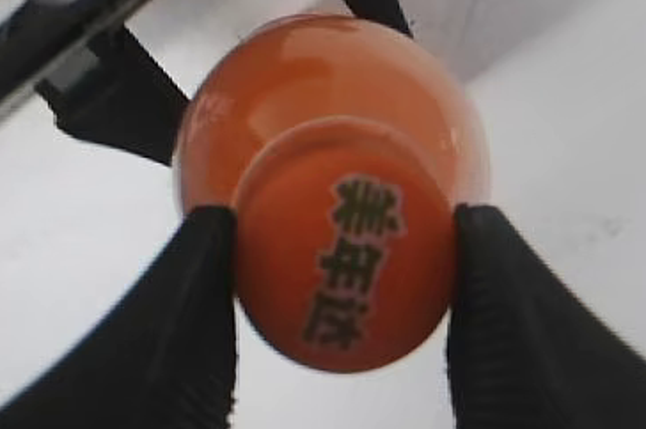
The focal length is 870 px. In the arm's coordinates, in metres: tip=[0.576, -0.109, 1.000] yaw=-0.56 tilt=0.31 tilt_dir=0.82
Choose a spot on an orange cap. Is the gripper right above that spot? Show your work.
Orange cap: pixel (341, 259)
Spot straight below the gripper: (347, 278)
Offset right in the picture: about -0.001 m
Offset up in the picture: about 0.006 m
Picture right, in the arm's axes = (cos(yaw), sin(yaw)) = (cos(-0.56), sin(-0.56)) = (0.847, -0.531)
Picture up, in the arm's axes = (-sin(yaw), cos(yaw)) = (0.531, 0.847)
Move = offset right * picture right + offset up * picture up = -0.001 * (0.847, -0.531) + 0.006 * (0.531, 0.847) = (0.002, 0.006) m
New position = tip + move = (0.576, -0.109) + (0.002, 0.006) = (0.578, -0.103) m
Distance to move = sqrt(0.002^2 + 0.006^2) = 0.006 m
Lined up (within 0.02 m)? 0.006 < 0.02, so yes
